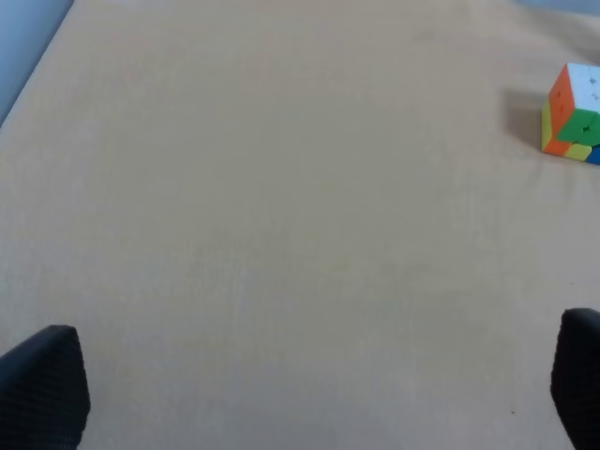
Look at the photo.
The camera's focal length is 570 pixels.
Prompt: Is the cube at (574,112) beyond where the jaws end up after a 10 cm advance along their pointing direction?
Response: yes

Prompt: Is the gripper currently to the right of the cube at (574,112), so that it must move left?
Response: no

